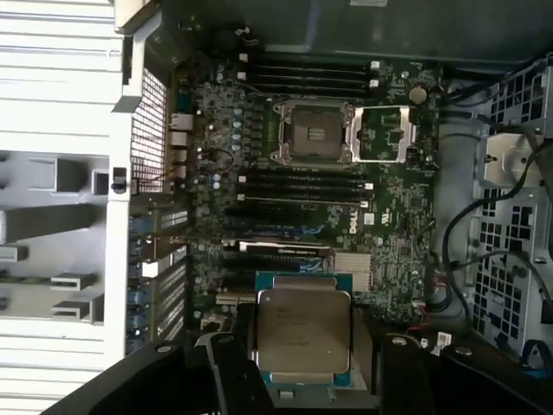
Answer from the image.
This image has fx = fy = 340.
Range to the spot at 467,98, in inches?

Roughly 16.3 in

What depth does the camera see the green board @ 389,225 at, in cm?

Roughly 40.6 cm

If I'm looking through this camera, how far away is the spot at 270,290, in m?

Roughly 0.158 m

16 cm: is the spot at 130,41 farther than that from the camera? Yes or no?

Yes

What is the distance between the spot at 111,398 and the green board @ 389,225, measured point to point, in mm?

Roughly 370 mm

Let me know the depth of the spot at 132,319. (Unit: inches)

Roughly 11.0 in

